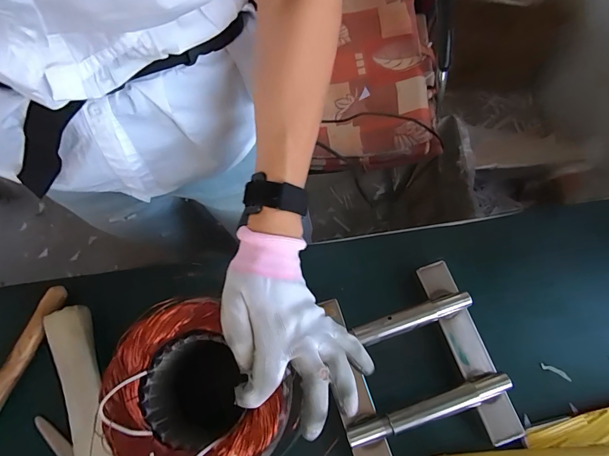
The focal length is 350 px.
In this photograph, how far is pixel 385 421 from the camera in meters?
0.350

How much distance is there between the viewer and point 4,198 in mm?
1209

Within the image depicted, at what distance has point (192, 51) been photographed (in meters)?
0.309

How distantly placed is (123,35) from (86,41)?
1.06 inches

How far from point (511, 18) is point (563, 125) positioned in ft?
1.336

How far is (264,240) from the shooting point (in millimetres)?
297

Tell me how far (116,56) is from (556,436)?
547 millimetres

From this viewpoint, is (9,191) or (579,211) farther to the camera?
(9,191)

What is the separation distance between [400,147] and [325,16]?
491mm

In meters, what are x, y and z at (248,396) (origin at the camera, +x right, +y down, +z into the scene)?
(-0.040, 0.122, 0.251)

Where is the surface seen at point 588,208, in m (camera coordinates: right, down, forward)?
(0.398, -0.026, 0.494)

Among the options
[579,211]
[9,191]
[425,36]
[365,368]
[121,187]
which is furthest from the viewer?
[9,191]

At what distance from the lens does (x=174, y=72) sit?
1.027 feet

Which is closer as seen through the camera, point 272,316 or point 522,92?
point 272,316

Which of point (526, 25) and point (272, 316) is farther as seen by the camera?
point (526, 25)

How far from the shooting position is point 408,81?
76.0 centimetres

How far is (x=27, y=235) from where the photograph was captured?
1.209 m

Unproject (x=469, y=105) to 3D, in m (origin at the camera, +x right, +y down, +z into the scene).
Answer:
(0.627, -0.463, 1.358)

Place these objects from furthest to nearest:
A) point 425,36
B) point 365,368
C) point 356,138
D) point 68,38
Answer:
point 425,36 → point 356,138 → point 365,368 → point 68,38

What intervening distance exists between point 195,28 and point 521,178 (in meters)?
1.084

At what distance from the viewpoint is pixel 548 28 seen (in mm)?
1207

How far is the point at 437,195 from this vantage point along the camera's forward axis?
923 mm

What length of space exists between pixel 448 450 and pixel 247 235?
0.323m
